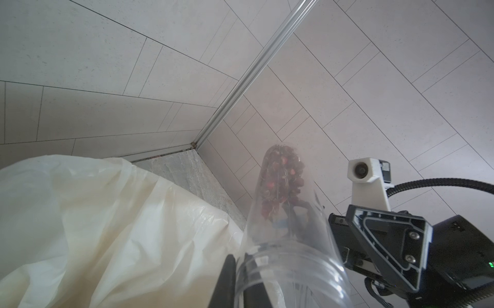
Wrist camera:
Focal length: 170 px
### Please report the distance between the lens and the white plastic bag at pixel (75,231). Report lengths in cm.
~15.8cm

